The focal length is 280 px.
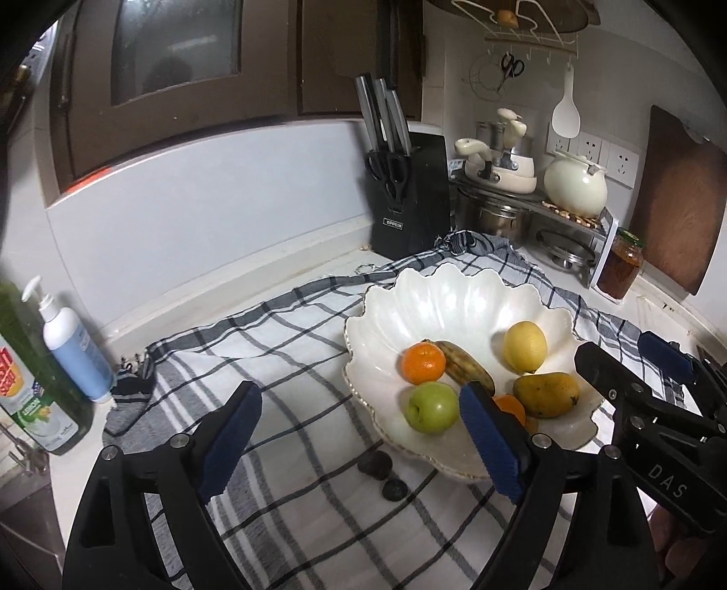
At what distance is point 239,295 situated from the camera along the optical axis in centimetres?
40.2

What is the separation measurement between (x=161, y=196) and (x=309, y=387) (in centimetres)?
29.9

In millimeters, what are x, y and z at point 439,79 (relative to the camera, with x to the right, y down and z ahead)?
(193, -559, 489)

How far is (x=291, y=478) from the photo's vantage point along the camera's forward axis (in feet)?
0.691

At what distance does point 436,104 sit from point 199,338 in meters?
0.713

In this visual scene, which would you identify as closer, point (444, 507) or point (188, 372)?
point (444, 507)

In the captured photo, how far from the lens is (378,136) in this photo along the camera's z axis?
0.383 metres

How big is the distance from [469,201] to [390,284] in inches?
11.84

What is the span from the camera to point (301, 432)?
249 millimetres

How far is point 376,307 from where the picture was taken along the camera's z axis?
0.315 m

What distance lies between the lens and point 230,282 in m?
0.384

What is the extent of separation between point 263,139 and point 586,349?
1.377 feet

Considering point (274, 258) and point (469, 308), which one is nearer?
point (469, 308)

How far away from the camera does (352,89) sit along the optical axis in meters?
0.426

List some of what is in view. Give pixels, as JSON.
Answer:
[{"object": "green bottle", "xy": [39, 390]}]

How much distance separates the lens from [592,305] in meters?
0.419

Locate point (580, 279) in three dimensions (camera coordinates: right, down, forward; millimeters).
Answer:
(504, -67, 493)

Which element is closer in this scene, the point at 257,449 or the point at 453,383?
the point at 257,449
